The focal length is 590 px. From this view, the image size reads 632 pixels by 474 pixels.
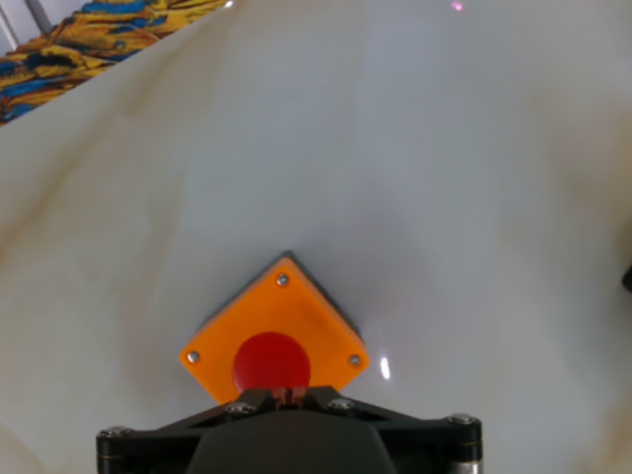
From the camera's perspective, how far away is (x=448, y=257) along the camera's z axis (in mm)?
386

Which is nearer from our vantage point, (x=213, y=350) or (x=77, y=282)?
(x=213, y=350)

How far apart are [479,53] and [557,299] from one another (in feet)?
0.54

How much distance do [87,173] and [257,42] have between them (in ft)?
0.44

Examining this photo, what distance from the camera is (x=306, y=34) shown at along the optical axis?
0.37 metres

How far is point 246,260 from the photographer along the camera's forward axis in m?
0.38

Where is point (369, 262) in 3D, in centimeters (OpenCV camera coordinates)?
(3.4, 1.7, 38.4)

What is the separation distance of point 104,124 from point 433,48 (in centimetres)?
21.0

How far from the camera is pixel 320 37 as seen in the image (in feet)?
1.22

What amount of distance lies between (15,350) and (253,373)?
184 millimetres

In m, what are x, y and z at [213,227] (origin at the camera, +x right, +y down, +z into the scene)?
(-0.065, -0.006, 0.378)

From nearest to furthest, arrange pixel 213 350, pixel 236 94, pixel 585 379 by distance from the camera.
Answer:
pixel 213 350 → pixel 236 94 → pixel 585 379

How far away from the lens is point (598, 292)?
0.39m

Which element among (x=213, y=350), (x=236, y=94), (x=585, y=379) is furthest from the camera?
(x=585, y=379)

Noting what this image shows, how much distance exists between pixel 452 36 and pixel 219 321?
0.22 meters

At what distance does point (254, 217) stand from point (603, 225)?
0.22 meters

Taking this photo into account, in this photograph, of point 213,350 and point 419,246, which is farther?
point 419,246

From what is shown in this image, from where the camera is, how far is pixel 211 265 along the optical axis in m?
0.38

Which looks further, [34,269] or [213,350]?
[34,269]

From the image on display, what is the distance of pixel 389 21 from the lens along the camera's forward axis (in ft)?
1.22

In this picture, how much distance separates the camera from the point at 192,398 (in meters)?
0.39

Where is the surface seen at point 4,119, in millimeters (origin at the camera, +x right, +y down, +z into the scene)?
(-192, -73, 363)

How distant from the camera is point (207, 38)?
367 millimetres
